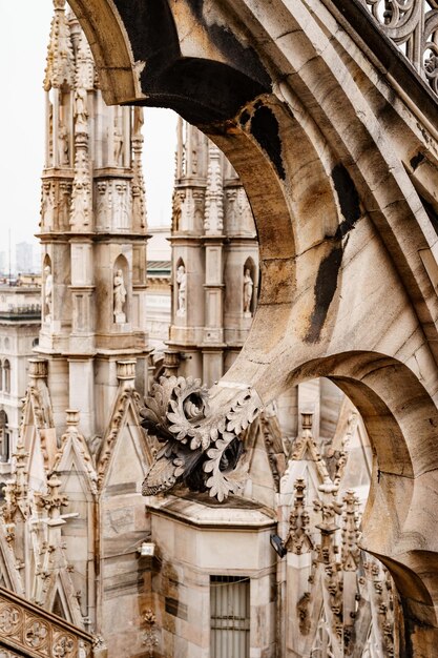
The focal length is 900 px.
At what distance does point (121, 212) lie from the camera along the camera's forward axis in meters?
11.1

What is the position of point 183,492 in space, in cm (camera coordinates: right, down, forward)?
(-44, 201, 1103)

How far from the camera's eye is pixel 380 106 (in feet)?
10.6

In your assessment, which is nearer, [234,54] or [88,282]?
[234,54]

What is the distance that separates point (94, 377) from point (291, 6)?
28.5 feet

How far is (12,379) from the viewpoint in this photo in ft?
100

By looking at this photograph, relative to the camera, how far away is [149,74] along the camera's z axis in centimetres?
287

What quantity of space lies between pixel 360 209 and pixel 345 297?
0.33m

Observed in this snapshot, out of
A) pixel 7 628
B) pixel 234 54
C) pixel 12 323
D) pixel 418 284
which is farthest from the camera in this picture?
pixel 12 323

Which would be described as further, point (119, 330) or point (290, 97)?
point (119, 330)

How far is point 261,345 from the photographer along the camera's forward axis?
331cm

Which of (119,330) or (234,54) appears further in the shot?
(119,330)

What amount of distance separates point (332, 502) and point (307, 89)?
6.10 m

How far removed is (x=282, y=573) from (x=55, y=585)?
2654 millimetres

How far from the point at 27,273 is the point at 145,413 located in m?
46.8

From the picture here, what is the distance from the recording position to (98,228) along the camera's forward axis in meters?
11.1

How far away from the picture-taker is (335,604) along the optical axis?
28.7 ft

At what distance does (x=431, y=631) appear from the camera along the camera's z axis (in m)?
4.04

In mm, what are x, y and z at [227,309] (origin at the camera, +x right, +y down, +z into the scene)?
(111, -256, 11820)

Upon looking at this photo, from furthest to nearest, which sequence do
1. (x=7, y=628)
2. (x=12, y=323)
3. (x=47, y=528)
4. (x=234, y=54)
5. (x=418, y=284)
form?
(x=12, y=323), (x=47, y=528), (x=7, y=628), (x=418, y=284), (x=234, y=54)

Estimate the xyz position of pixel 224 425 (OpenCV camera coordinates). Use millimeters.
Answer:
(18, 323, 3016)

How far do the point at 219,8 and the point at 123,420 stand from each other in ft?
27.3

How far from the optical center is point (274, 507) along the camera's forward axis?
1066 centimetres
